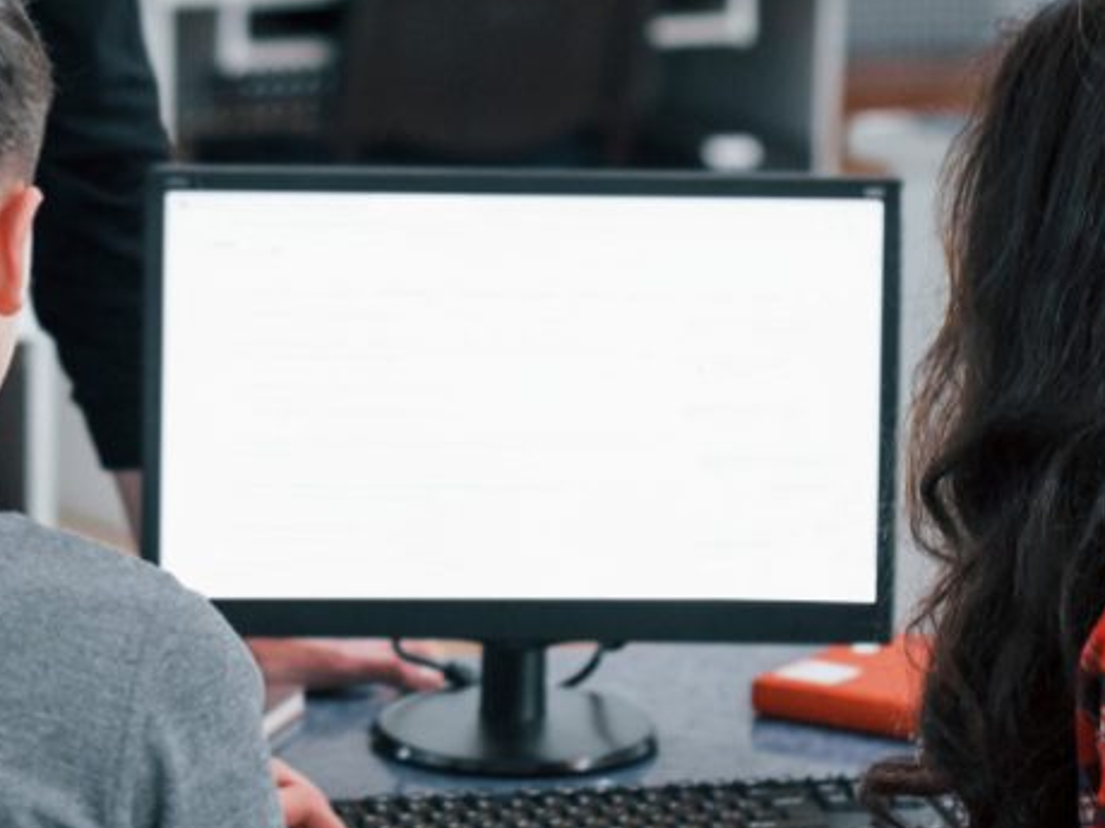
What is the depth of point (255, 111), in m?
4.84
